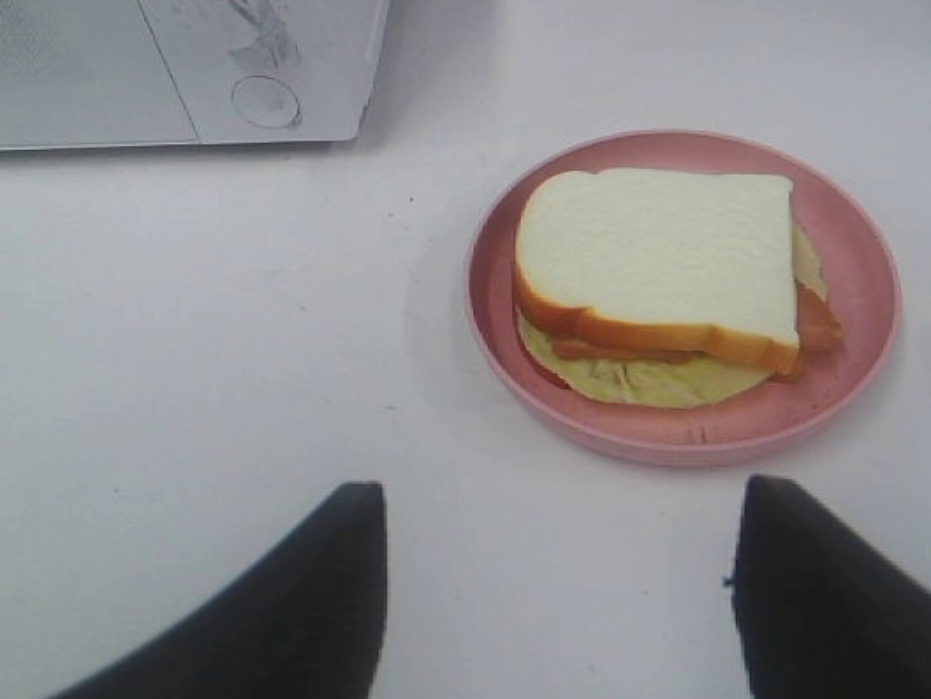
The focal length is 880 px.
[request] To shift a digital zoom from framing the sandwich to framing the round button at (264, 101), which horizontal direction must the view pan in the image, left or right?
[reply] left
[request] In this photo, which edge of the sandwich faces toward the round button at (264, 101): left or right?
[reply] left
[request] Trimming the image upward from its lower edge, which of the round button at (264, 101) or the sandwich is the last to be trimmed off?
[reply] the round button
